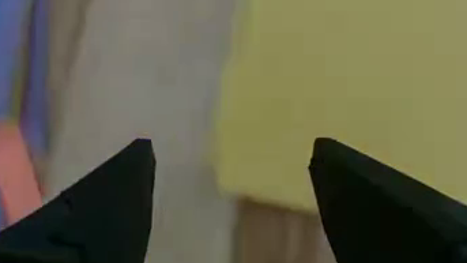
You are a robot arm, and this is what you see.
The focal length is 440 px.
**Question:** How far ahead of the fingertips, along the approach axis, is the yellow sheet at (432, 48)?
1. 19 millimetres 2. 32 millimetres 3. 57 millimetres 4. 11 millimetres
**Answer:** 3. 57 millimetres

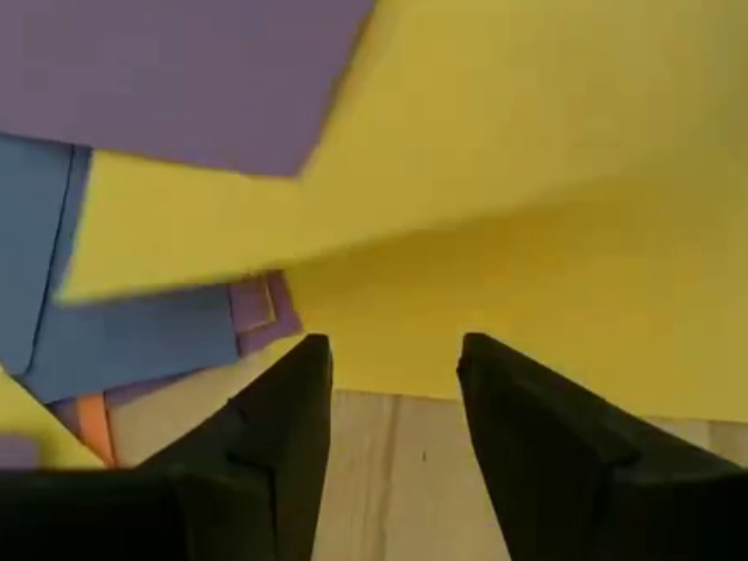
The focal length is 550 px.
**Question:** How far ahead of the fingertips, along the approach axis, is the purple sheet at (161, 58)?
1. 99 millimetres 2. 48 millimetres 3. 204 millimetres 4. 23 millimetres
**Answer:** 3. 204 millimetres

